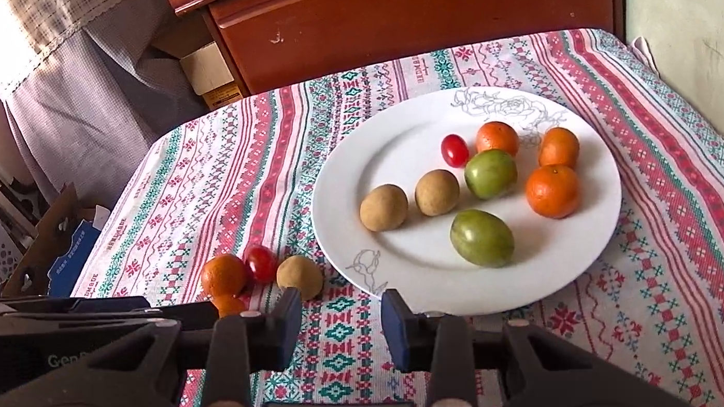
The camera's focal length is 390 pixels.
1. In image terms, which way, right or left, should the gripper shift to go from the red cherry tomato near <260, 261> over to the kiwi near <384, 207>?
Options: right | left
right
2. If the red cherry tomato near <260, 261> started tipping sideways toward the green fruit near <479, 235>, which side of the red cherry tomato near <260, 261>, left or right as the camera sees it, would need a brace?
Options: left | right
right
